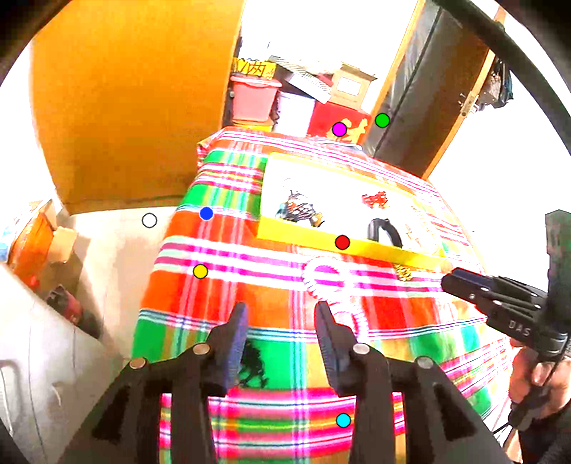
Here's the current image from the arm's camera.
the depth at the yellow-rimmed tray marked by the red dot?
The range from the camera to the yellow-rimmed tray marked by the red dot is 24.0 cm.

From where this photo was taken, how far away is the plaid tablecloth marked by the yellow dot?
In this image, the depth of the plaid tablecloth marked by the yellow dot is roughly 19.9 cm.

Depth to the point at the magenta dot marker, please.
The point at the magenta dot marker appears at a camera distance of 110.7 cm.

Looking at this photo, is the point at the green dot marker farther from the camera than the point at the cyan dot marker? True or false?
true

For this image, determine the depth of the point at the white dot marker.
The depth of the point at the white dot marker is 81.6 cm.

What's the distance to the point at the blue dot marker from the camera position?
The point at the blue dot marker lies at roughly 24.5 cm from the camera.

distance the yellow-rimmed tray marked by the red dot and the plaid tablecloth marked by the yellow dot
Measured point to point, the yellow-rimmed tray marked by the red dot and the plaid tablecloth marked by the yellow dot are 15.4 cm apart.

